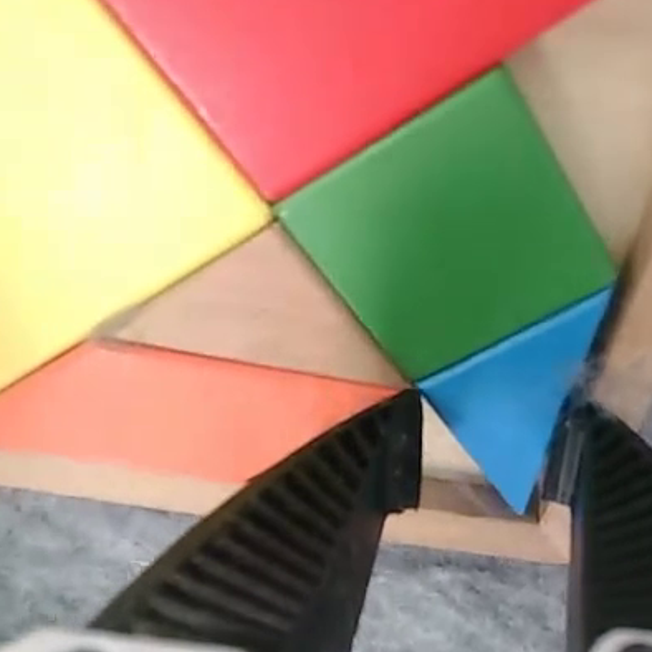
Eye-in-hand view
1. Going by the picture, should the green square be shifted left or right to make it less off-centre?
left
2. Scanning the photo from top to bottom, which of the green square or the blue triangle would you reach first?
the green square
